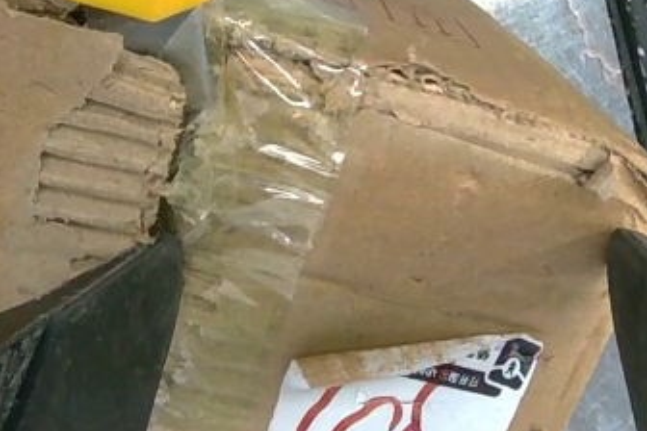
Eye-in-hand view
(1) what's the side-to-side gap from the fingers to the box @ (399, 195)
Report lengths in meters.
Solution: right by 0.002
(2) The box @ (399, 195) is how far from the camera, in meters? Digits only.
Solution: 0.141
